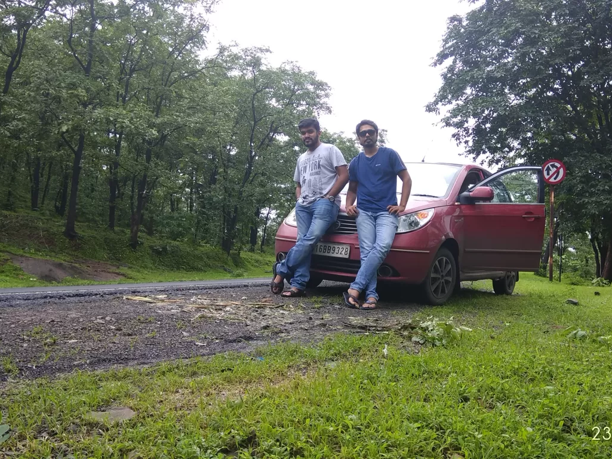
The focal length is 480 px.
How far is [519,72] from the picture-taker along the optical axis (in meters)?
16.6

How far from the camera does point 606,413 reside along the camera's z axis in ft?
6.14

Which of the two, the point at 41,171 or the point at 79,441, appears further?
the point at 41,171

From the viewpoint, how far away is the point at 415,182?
6.20 metres

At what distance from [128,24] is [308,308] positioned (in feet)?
56.9

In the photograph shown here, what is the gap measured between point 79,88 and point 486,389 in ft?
53.5

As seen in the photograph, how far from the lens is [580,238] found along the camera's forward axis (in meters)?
21.8

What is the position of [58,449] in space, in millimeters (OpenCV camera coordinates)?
(-789, 705, 1593)

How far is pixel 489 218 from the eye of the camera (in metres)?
6.08

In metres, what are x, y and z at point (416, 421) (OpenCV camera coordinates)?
(0.41, 0.72, 1.75)

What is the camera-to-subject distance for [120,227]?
2764cm

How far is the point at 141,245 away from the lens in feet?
66.8

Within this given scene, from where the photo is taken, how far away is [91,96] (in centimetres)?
1648

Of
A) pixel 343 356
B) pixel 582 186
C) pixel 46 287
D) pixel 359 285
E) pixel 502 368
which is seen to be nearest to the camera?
pixel 502 368

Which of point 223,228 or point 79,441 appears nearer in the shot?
point 79,441

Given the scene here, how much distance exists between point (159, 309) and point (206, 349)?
1.46 m

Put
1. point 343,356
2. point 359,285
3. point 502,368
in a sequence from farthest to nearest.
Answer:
point 359,285 → point 343,356 → point 502,368

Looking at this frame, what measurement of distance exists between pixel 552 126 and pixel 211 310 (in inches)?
617

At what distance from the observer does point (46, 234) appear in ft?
56.7

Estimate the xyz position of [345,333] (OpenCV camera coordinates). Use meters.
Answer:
(0.30, 0.78, 3.53)

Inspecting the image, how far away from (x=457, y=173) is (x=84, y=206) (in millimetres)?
25193

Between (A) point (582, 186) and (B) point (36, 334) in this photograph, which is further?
(A) point (582, 186)

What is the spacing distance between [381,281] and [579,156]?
14017 mm
